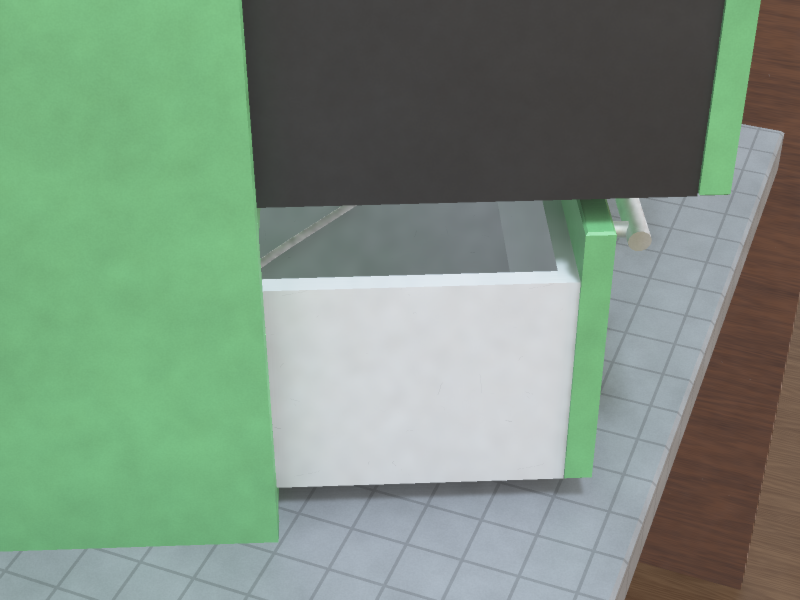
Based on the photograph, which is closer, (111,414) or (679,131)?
(679,131)

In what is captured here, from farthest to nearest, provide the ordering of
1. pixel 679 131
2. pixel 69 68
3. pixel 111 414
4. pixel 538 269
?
pixel 538 269, pixel 111 414, pixel 679 131, pixel 69 68

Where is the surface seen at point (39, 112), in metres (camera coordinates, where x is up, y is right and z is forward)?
(0.064, -0.123, 0.505)

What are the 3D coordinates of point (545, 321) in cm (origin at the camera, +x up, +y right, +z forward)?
(-0.9, 5.8, 59.5)

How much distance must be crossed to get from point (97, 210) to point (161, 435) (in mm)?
109

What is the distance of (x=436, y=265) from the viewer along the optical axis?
2.531 ft

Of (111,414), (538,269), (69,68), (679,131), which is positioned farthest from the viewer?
(538,269)

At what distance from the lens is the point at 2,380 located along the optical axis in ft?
1.886

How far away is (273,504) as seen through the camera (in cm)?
62.1

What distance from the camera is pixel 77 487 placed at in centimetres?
61.1

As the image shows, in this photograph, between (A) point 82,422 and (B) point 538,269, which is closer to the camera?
(A) point 82,422

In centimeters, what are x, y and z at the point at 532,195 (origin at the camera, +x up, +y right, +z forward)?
(3.9, 5.0, 55.9)

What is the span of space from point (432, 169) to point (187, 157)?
0.302 ft

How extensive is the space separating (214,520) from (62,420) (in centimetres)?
8.1

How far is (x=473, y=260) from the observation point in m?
0.775

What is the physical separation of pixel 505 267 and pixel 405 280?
192 mm

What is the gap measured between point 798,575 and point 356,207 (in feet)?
3.300

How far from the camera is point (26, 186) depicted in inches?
20.57

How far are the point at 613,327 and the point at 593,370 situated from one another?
148mm

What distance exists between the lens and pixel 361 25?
513 millimetres

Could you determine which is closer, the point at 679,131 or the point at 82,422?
the point at 679,131

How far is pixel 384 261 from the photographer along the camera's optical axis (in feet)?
2.541

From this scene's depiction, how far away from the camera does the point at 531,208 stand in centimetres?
66.9
